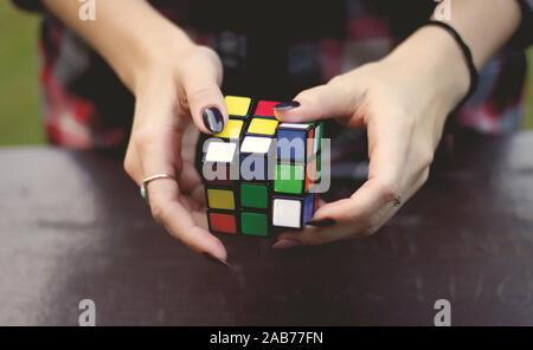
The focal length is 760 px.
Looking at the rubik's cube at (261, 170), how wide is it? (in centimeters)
Looks like 6.8 centimeters.
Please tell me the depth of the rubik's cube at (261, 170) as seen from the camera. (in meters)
Roughly 0.431 meters.
